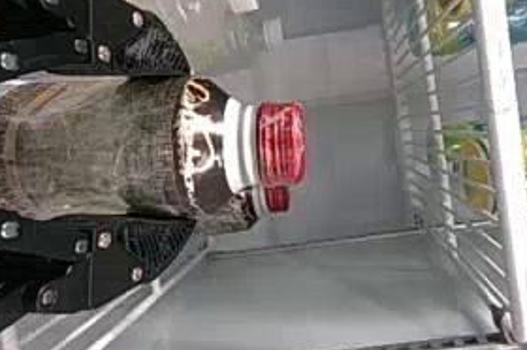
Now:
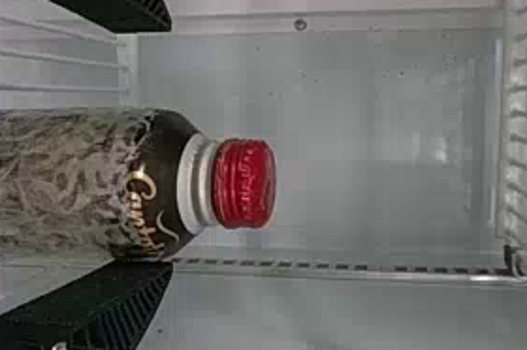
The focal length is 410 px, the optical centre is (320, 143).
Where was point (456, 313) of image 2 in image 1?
[385, 249]
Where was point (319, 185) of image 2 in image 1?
[308, 198]
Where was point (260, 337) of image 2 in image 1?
[289, 270]
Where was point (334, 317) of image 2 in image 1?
[324, 259]
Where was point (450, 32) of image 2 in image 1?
[368, 104]
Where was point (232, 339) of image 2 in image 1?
[276, 272]
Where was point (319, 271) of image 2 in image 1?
[314, 244]
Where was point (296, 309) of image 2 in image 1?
[305, 260]
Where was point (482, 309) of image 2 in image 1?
[399, 245]
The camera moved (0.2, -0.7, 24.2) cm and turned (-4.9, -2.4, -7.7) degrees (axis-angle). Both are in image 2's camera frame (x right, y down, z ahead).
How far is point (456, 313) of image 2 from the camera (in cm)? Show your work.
Same point in image 1: (385, 249)
Lens distortion: small
With the camera's turn undone = (385, 249) rotated by (4.9, 2.4, 7.7) degrees = (389, 222)
Shift in y = 222 − 313 = -91 px
Pixels from centre = 222 − 143 = 79 px
Depth = (focal length × move down − pixels from centre × move ahead) / shift = (410 × (-0.7) − 79 × 24.2) / (-91) = (-287 − 1911.8) / (-91) = -2198.8 / (-91) = 24.2 cm
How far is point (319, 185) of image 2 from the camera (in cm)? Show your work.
Same point in image 1: (308, 198)
Lens distortion: small
With the camera's turn undone = (308, 198) rotated by (4.9, 2.4, 7.7) degrees = (320, 162)
Shift in y = 162 − 185 = -23 px
Pixels from centre = 162 − 143 = 19 px
Depth = (focal length × move down − pixels from centre × move ahead) / shift = (410 × (-0.7) − 19 × 24.2) / (-23) = (-287 − 459.8) / (-23) = -746.8 / (-23) = 32.5 cm
